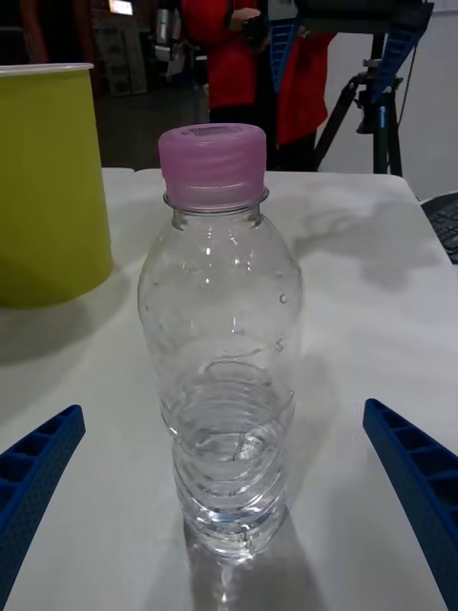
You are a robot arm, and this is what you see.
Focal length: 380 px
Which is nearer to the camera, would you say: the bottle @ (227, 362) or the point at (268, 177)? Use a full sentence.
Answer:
Between the bottle @ (227, 362) and the point at (268, 177), the one closer to the camera is the bottle @ (227, 362).
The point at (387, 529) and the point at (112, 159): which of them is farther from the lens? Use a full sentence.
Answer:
Comparing the point at (387, 529) with the point at (112, 159), the object at greater depth is the point at (112, 159).
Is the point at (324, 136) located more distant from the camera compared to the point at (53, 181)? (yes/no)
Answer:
yes
